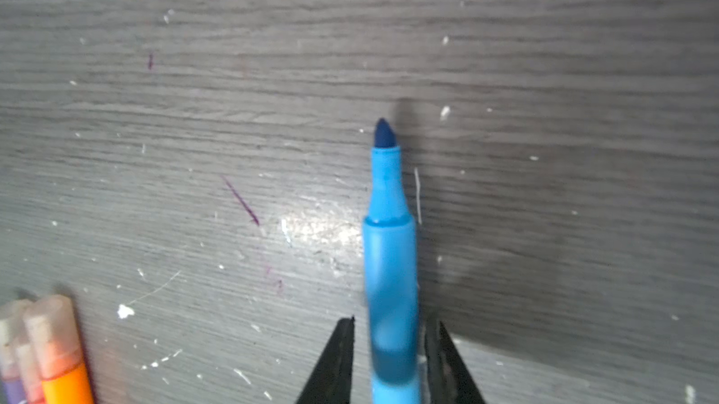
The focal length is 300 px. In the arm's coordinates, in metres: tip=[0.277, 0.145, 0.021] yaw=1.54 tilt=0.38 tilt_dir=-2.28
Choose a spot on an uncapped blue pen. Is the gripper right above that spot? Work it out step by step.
Uncapped blue pen: pixel (389, 252)
Where the gripper would land: (390, 332)
Offset right in the picture ≈ 0.002 m
Offset up in the picture ≈ 0.029 m
Picture right, in the arm's axes = (cos(yaw), sin(yaw)) = (cos(1.54), sin(1.54)) = (0.031, 1.000)
Picture up, in the arm's axes = (-sin(yaw), cos(yaw)) = (-1.000, 0.031)
Move = offset right * picture right + offset up * picture up = 0.002 * (0.031, 1.000) + 0.029 * (-1.000, 0.031) = (-0.029, 0.003) m
New position = tip + move = (0.277, 0.145) + (-0.029, 0.003) = (0.248, 0.148) m
Length of the move = sqrt((-0.029)^2 + 0.003^2) = 0.029 m
Lined up (within 0.02 m)? 0.029 >= 0.02, so no
